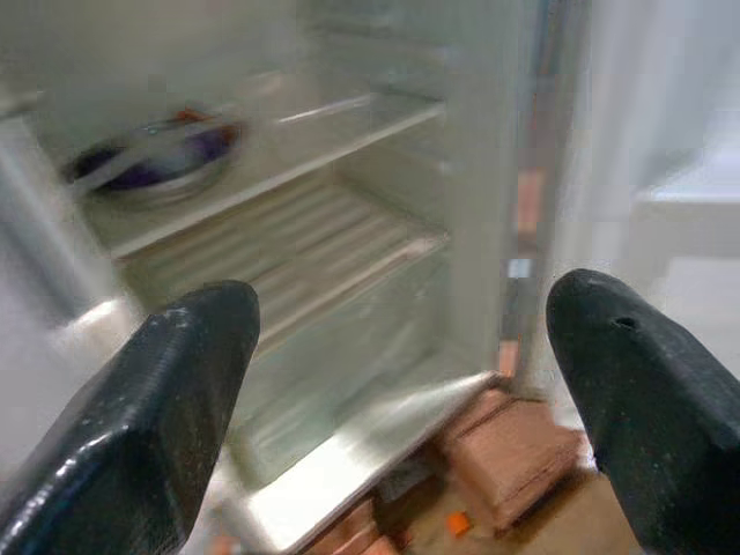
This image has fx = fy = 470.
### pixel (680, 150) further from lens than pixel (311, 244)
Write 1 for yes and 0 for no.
0

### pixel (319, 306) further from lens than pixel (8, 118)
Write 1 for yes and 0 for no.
1

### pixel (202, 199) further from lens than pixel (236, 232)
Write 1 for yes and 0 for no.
0

